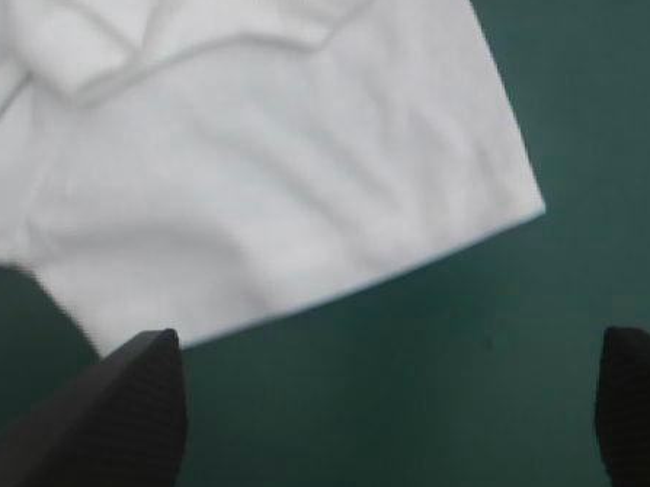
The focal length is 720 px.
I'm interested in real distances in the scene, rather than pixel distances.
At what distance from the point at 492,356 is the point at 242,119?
5.25 inches

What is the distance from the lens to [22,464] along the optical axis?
0.084 metres

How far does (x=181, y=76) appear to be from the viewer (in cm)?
27.8

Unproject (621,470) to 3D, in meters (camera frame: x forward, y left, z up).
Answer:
(0.111, -0.046, -0.035)

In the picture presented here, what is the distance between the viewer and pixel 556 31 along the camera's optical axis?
271 millimetres

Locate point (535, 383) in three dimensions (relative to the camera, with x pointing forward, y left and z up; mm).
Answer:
(278, -81, -54)

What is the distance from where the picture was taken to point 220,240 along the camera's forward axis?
0.282 meters

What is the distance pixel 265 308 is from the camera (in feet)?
0.925

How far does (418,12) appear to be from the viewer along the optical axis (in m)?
0.274

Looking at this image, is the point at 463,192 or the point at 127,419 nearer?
the point at 127,419

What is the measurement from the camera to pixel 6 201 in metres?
0.281

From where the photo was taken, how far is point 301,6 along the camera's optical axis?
27.6 cm

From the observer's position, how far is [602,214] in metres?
0.272

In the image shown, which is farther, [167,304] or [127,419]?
[167,304]

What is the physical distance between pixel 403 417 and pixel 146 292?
0.360 ft

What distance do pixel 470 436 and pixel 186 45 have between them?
0.610 feet

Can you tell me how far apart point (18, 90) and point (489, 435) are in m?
0.222

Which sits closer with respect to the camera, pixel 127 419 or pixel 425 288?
pixel 127 419

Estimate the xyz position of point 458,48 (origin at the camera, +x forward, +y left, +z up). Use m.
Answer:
(0.273, -0.052, 0.076)

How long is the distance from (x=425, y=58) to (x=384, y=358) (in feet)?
0.386

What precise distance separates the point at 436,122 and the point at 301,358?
105 millimetres
